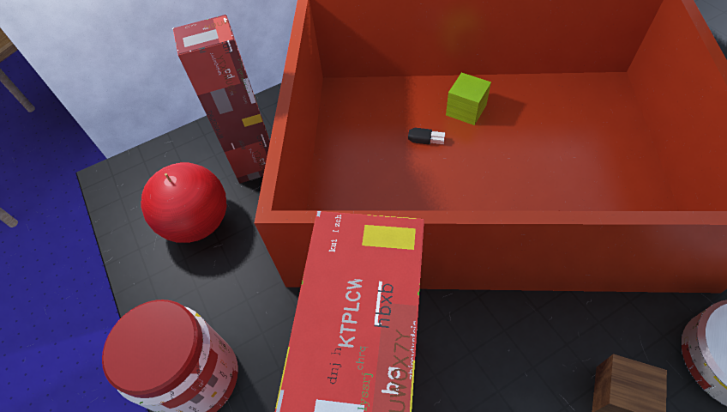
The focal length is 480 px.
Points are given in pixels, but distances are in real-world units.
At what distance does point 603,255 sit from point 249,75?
0.67 meters

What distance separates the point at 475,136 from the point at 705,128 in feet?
0.71

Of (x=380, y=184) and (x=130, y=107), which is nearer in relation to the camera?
(x=380, y=184)

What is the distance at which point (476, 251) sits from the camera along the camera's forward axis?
386 mm

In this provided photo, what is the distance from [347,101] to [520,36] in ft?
0.71

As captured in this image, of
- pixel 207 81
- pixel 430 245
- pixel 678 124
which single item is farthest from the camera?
pixel 678 124

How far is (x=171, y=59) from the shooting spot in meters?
0.76

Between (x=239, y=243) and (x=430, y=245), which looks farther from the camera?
(x=239, y=243)

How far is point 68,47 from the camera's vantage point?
2.178 feet

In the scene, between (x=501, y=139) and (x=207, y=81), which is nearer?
(x=207, y=81)

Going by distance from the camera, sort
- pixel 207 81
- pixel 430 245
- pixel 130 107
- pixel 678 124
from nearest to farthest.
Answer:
pixel 430 245, pixel 207 81, pixel 678 124, pixel 130 107

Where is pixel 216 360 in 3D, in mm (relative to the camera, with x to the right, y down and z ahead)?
(-112, 118, 365)

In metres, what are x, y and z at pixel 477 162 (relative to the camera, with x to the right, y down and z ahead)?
(0.125, -0.048, 0.526)

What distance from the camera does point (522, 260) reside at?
0.40 meters

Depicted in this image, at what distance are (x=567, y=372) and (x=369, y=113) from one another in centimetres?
34.7

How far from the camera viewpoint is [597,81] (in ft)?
1.91

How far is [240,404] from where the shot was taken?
40.6 centimetres

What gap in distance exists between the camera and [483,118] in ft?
1.84

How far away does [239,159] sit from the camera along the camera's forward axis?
503mm

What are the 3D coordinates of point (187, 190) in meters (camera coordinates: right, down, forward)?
(-0.164, -0.015, 0.445)

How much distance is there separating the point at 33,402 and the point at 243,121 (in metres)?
1.22

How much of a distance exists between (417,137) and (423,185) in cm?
6.0

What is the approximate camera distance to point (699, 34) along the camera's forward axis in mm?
446
